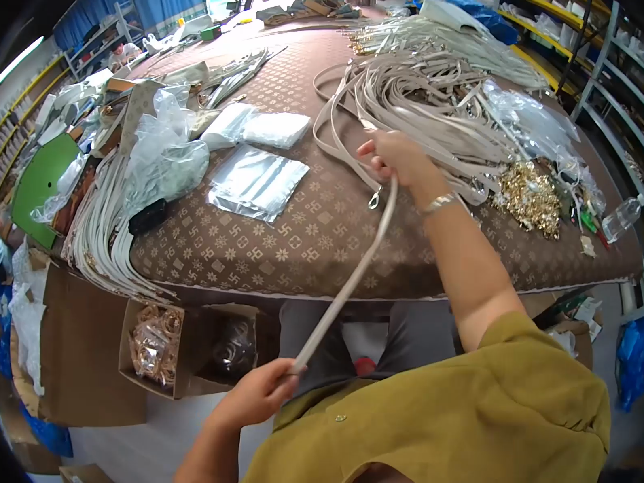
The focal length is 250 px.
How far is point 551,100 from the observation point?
2.211 ft

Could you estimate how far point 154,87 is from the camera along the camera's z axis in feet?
1.56

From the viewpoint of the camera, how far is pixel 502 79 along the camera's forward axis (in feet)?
2.39

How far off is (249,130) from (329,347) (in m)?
0.49

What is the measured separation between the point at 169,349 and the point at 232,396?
2.092ft

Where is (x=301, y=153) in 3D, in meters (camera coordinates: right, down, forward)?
(-0.045, -0.185, 0.503)

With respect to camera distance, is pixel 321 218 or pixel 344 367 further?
pixel 344 367

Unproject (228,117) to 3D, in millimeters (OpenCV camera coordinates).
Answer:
(-244, -317, 552)

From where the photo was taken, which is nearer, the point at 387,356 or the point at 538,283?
the point at 538,283

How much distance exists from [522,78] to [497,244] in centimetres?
107.5

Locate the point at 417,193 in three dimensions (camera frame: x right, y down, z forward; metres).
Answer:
(0.124, -0.063, 0.303)

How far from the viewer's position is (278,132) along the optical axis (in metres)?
0.50

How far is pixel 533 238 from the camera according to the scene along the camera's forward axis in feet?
1.22

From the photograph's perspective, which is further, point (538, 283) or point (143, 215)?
point (143, 215)

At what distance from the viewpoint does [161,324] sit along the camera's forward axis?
72.9cm

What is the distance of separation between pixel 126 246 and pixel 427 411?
2.027ft

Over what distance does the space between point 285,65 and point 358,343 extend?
119.2 cm

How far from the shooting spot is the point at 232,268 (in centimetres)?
40.8

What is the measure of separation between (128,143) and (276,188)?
46.6 centimetres

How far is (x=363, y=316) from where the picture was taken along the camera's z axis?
3.349 ft

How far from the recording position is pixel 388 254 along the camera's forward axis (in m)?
0.38
